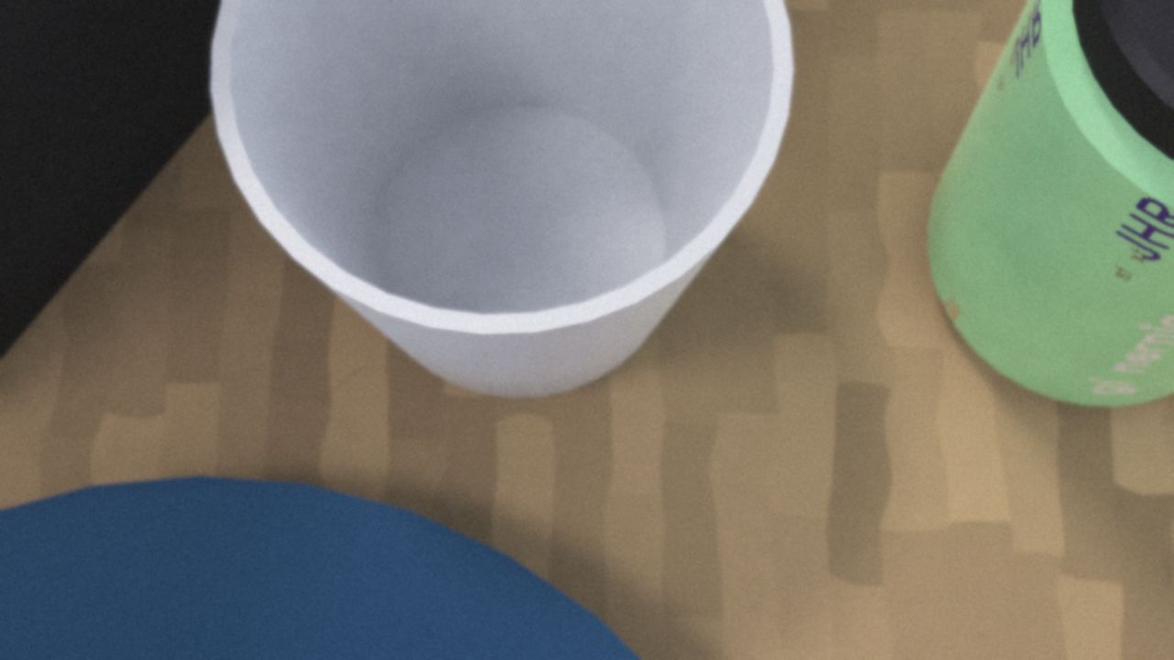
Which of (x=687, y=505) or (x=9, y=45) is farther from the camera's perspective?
(x=687, y=505)

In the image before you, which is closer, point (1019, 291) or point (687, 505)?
point (1019, 291)

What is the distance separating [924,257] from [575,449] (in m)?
0.081

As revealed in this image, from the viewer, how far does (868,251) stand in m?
0.355

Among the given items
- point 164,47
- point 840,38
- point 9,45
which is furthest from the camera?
point 840,38

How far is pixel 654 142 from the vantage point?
34.5cm

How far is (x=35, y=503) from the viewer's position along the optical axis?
0.315 meters

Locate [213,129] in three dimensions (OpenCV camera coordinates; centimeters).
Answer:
(-7.7, -4.1, 36.3)

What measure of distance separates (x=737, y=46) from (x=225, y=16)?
8.4 centimetres

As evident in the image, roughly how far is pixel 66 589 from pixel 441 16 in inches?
4.93

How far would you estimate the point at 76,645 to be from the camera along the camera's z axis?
0.318 meters

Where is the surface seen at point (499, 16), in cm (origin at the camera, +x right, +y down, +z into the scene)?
(-1.7, -5.9, 33.3)

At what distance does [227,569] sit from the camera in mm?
317

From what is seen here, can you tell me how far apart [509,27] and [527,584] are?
106mm

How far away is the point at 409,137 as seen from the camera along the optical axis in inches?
13.86

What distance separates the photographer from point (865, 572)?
335mm

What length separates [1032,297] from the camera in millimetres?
305

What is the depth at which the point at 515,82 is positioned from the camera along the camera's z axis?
35.2 cm

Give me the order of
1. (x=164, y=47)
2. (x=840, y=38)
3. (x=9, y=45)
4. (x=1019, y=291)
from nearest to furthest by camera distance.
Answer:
1. (x=9, y=45)
2. (x=1019, y=291)
3. (x=164, y=47)
4. (x=840, y=38)

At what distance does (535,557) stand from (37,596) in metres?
0.091

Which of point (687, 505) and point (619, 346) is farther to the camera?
point (687, 505)

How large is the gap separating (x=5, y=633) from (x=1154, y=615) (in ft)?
0.695

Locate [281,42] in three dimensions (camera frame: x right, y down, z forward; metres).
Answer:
(-0.051, -0.048, 0.294)
